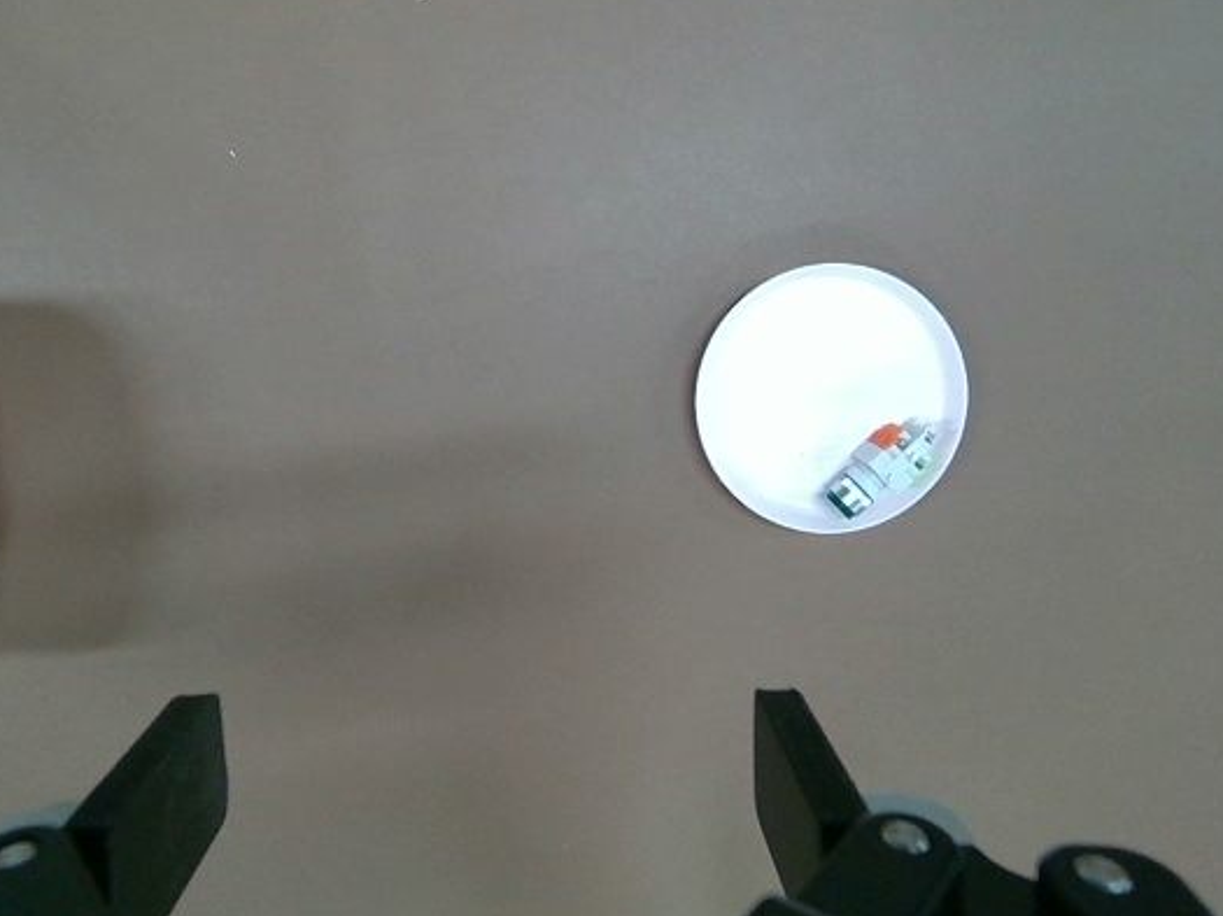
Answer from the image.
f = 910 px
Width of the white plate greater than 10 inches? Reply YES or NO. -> NO.
